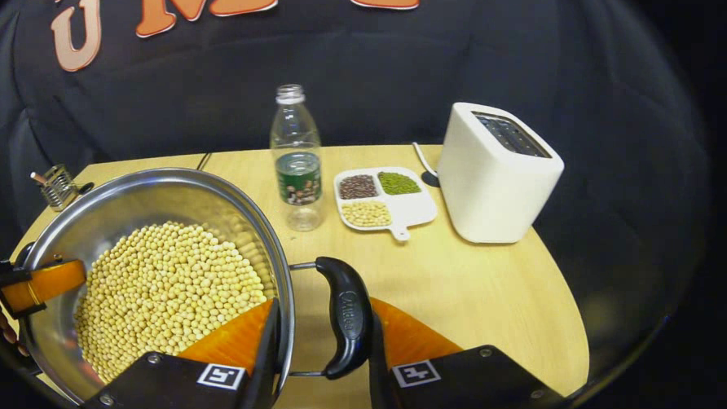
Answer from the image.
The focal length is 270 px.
Q: Depth estimate for pixel (483, 225), please. (Unit: meters) Tell me briefly.
A: Approximately 0.331 m.
Q: Find which of pixel (139, 296) and pixel (427, 14) lies farther from the camera. Tell me briefly.
A: Pixel (427, 14) is farther.
Q: Could you check which is nearer to the camera, pixel (448, 175) or pixel (314, 344)? Tell me briefly.
A: Pixel (314, 344) is closest.
Q: For this image, determine the depth of pixel (264, 273). (Unit: meters) Tell me briefly.
A: It's about 0.169 m away.
Q: Give the depth of pixel (443, 193) relative to the camera. (Unit: meters) Tell me briefly.
A: Maybe 0.435 m.
